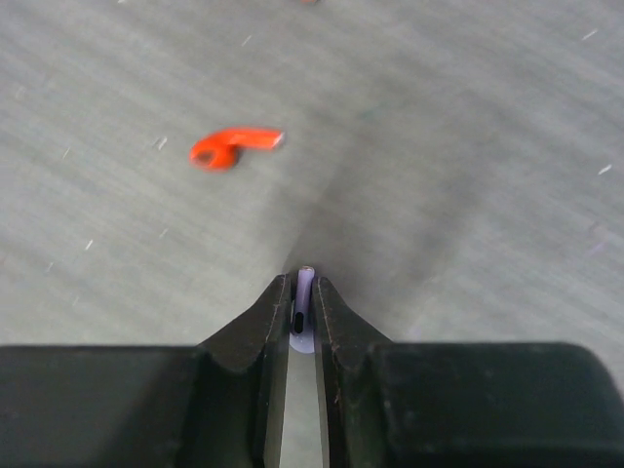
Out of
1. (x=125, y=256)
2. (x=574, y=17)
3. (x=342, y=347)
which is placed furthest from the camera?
(x=125, y=256)

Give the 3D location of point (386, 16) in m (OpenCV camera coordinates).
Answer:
(0.028, -0.078, 0.133)

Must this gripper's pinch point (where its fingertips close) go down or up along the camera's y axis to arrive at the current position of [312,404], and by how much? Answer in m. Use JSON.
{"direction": "down", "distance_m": 0.052}

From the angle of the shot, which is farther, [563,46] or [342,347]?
[563,46]

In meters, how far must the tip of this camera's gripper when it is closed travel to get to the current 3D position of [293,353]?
0.030

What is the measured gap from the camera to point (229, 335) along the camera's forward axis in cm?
8.7

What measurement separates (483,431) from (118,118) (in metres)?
0.159

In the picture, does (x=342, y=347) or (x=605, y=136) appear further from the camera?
(x=605, y=136)

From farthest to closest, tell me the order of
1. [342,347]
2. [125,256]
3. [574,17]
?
1. [125,256]
2. [574,17]
3. [342,347]

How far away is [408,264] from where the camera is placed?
14.7 cm

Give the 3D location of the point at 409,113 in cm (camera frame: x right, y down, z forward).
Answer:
(3.7, -4.5, 13.8)

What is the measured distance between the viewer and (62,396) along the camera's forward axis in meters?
0.032

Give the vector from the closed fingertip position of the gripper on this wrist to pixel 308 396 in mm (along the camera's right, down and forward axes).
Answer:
(3, 48, 10)

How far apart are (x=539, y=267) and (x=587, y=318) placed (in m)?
0.027

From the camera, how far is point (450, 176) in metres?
0.140

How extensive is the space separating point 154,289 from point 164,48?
0.094 meters

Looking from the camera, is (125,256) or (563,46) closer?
(563,46)

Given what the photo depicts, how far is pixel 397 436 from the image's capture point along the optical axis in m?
0.032

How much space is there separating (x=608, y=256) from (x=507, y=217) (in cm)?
4.0

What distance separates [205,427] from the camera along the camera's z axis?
0.148ft

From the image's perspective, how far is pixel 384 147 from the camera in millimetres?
140

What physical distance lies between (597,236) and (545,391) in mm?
138

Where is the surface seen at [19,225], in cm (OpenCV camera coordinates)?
(-12.1, -0.5, 15.9)

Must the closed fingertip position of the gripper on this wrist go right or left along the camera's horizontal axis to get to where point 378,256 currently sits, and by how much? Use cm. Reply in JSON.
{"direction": "right", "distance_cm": 3.0}

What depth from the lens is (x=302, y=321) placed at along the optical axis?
0.138m

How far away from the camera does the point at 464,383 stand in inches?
1.26
